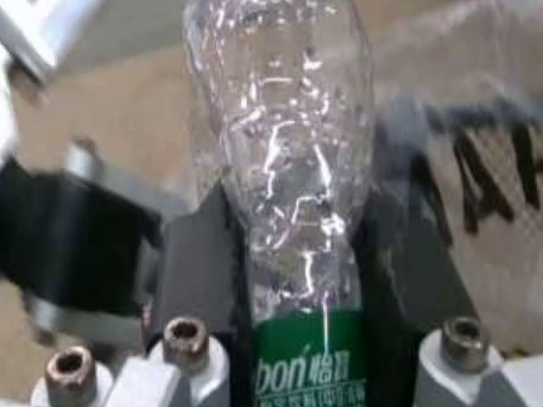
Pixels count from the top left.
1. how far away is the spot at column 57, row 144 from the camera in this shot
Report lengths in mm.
1077 mm
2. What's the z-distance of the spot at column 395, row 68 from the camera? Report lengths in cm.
21.1 cm
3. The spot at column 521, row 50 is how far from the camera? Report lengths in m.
0.197 m
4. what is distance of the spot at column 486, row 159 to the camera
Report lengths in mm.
209 mm
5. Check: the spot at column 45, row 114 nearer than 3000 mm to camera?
Yes
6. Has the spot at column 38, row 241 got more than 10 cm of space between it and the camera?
Yes
